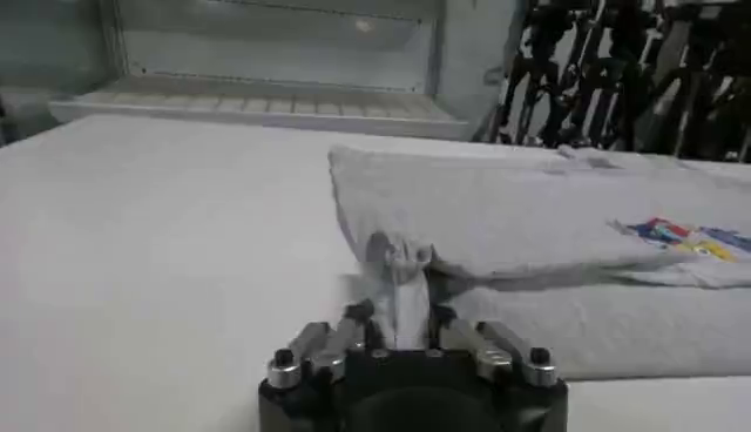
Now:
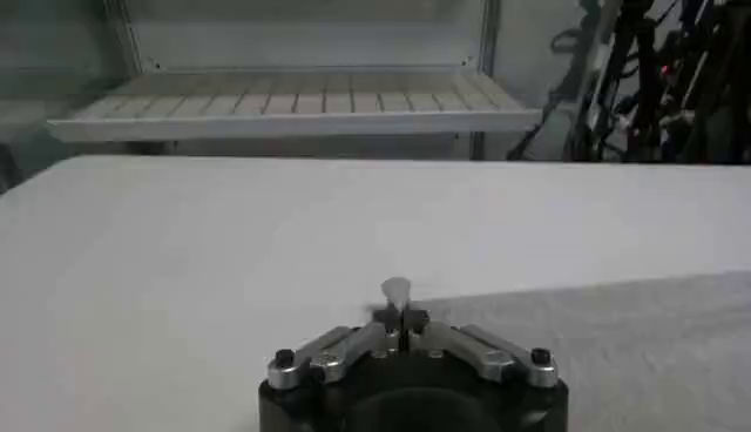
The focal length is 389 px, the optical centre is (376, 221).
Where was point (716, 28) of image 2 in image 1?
[604, 72]
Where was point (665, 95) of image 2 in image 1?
[568, 120]
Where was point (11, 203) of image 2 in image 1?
[60, 134]
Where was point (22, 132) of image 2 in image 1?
[27, 107]
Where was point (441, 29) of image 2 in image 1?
[395, 59]
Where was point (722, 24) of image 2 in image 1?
[606, 68]
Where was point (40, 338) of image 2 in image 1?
[111, 191]
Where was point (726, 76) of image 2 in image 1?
[617, 113]
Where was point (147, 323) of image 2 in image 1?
[179, 189]
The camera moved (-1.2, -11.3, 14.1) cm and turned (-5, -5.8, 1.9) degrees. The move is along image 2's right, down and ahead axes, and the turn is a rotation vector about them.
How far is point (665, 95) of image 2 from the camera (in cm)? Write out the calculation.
Same point in image 1: (568, 120)
Lens distortion: small
Corrected for the turn = (568, 120) rotated by (5, 5.8, -1.9) degrees = (622, 68)
Parallax in x = 622 - 665 = -43 px
Pixels from centre = 622 - 376 = 246 px
Depth = (focal length × move right - pixels from centre × move ahead) / parallax = (389 × (-1.2) - 246 × 14.1) / (-43) = (-466.8 - 3468.6) / (-43) = -3935.4 / (-43) = 91.5 cm
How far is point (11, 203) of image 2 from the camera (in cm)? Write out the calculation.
Same point in image 1: (60, 134)
Lens distortion: small
Corrected for the turn = (60, 134) rotated by (5, 5.8, -1.9) degrees = (112, 115)
Parallax in x = 112 - 11 = 101 px
Pixels from centre = 112 - 376 = -264 px
Depth = (focal length × move right - pixels from centre × move ahead) / parallax = (389 × (-1.2) - (-264) × 14.1) / 101 = (-466.8 - (-3722.4)) / 101 = 3255.6 / 101 = 32.2 cm
